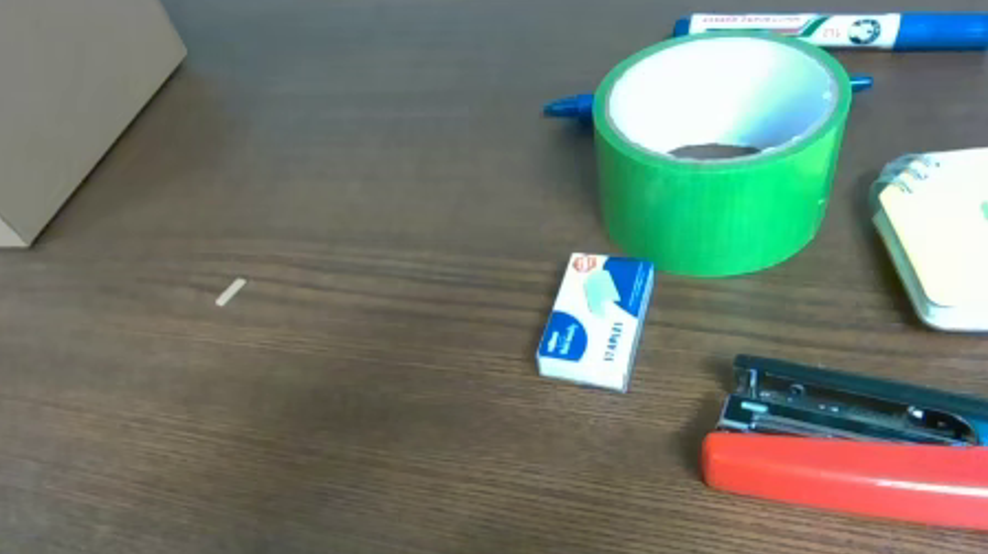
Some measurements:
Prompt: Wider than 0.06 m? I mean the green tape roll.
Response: Yes.

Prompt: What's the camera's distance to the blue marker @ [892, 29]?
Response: About 0.325 m.

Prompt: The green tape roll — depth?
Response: About 0.252 m.

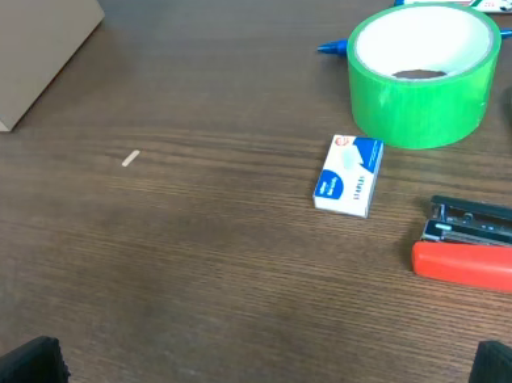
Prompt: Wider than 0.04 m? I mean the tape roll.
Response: Yes.

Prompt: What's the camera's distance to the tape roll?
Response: About 0.252 m.

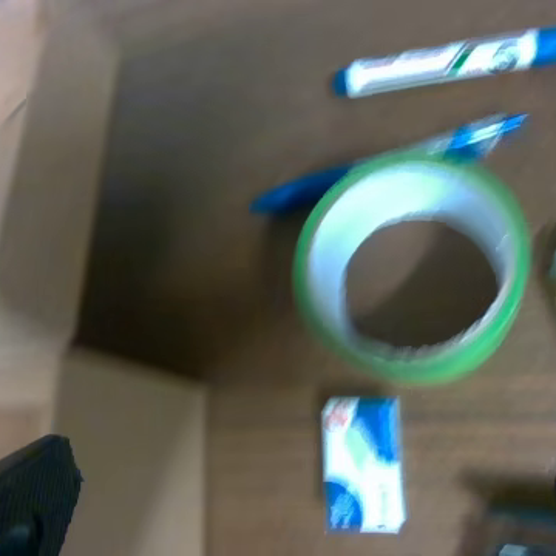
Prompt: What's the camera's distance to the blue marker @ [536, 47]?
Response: About 0.244 m.

